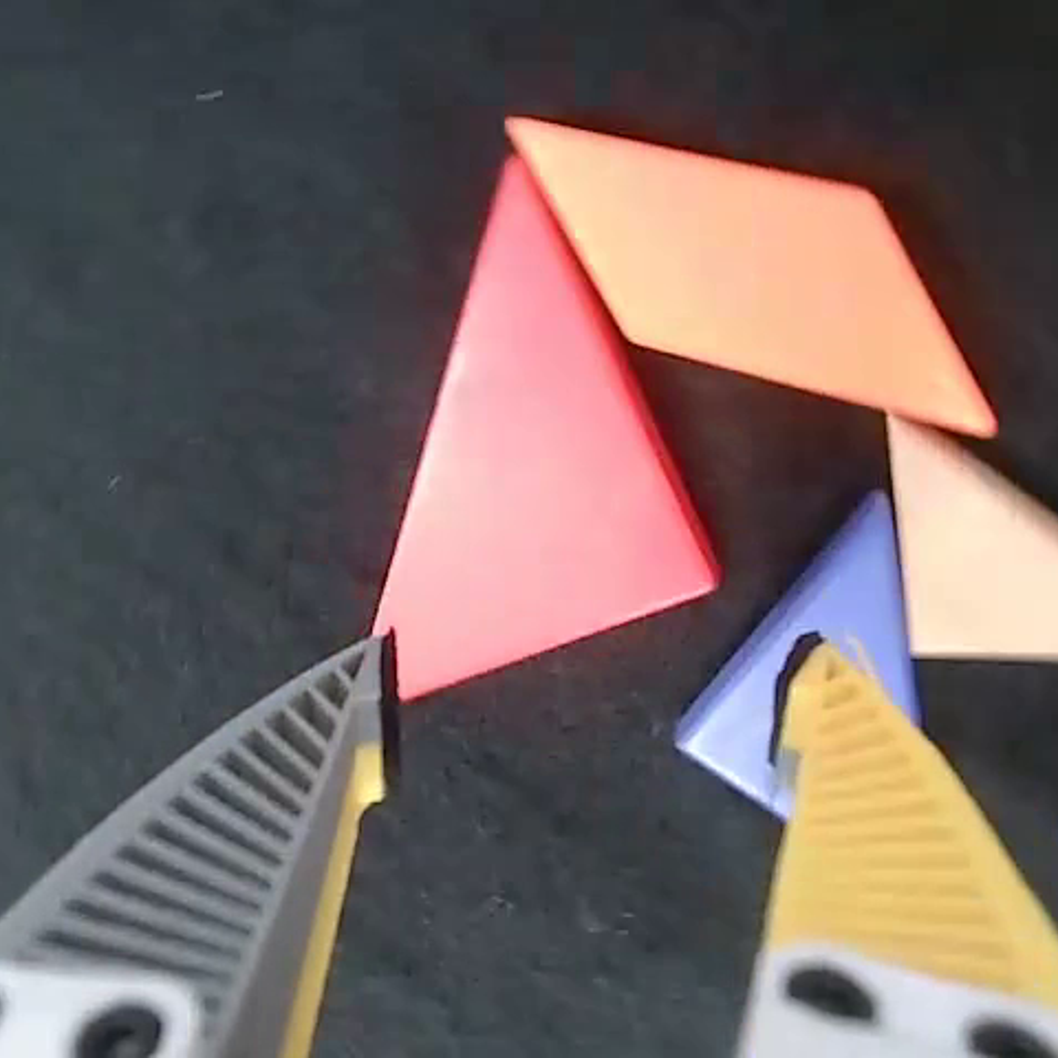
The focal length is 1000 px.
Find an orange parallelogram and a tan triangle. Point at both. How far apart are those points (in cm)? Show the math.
Orange parallelogram: at (746, 265), depth ≈ 13.4 cm
Tan triangle: at (1010, 574), depth ≈ 13.2 cm
Offset across the image ≈ 5.3 cm
Depth offset = 13.4 − 13.2 = 0.2 cm
Straight-line distance = √(offset across the image² + depth offset²) = √(5.3² + 0.2²) = 5.3 cm
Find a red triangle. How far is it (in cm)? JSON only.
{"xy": [536, 472], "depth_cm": 15.5}
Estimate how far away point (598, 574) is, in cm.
15.6
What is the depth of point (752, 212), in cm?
13.2
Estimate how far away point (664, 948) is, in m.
0.170
